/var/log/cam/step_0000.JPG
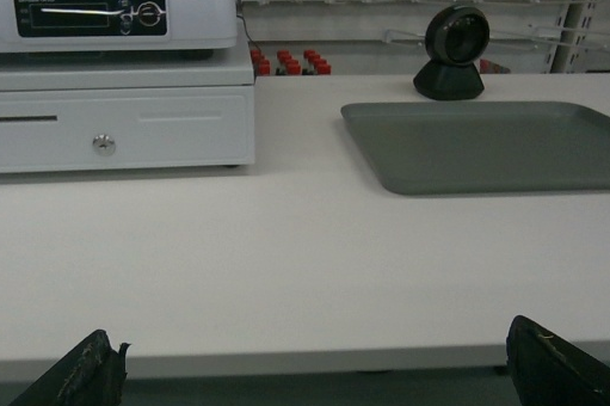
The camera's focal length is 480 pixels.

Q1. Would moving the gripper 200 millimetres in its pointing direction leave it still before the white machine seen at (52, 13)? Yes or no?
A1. Yes

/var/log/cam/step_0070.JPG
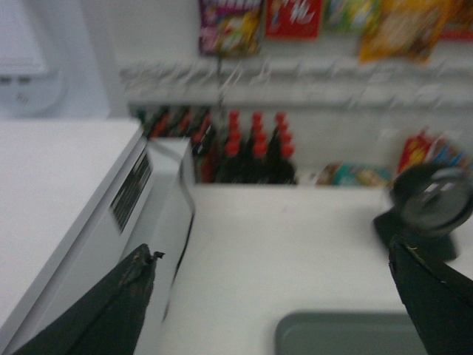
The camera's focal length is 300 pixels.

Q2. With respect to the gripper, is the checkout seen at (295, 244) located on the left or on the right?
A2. right

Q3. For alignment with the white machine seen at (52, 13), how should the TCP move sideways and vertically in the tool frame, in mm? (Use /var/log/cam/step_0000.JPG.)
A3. left: 196 / up: 19

